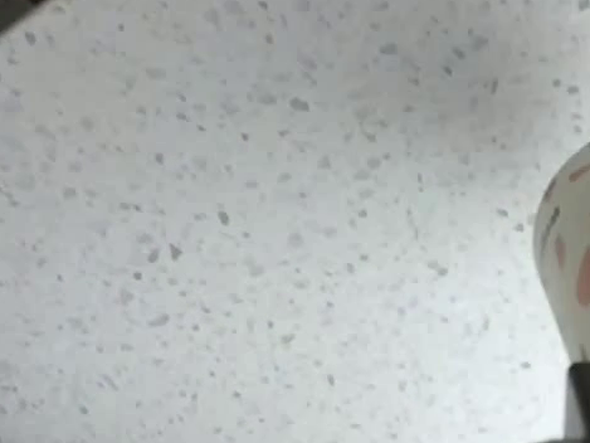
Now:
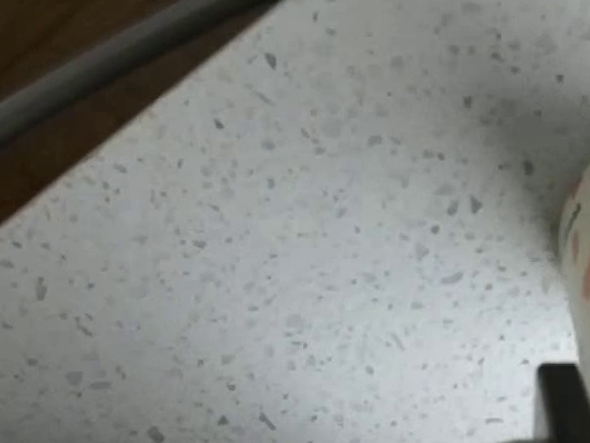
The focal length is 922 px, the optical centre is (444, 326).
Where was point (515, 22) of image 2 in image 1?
[200, 85]
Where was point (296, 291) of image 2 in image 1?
[2, 338]
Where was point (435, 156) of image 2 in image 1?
[134, 208]
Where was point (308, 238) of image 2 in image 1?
[11, 287]
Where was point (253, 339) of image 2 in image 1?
out of view
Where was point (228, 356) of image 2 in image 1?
out of view
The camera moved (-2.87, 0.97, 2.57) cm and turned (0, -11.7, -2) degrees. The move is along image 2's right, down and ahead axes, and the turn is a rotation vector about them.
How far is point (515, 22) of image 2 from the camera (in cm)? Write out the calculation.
In image 1: (200, 85)
Lens distortion: small
Without the rotation = (200, 85) rotated by (0, 11.7, 2) degrees = (402, 88)
Disparity in x = 402 - 515 = -113 px
Pixels from centre = 402 - 444 = -42 px
Depth = (focal length * move right - pixels from centre * move ahead) / disparity = (922 * (-2.87) - (-42) * 2.57) / (-113) = (-2646.14 - (-107.94)) / (-113) = -2538.2 / (-113) = 22.5 cm
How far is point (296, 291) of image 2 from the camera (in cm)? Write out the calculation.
In image 1: (2, 338)
Lens distortion: small
Without the rotation = (2, 338) rotated by (0, 11.7, 2) degrees = (215, 326)
Disparity in x = 215 - 296 = -81 px
Pixels from centre = 215 - 444 = -229 px
Depth = (focal length * move right - pixels from centre * move ahead) / disparity = (922 * (-2.87) - (-229) * 2.57) / (-81) = (-2646.14 - (-588.53)) / (-81) = -2057.61 / (-81) = 25.4 cm
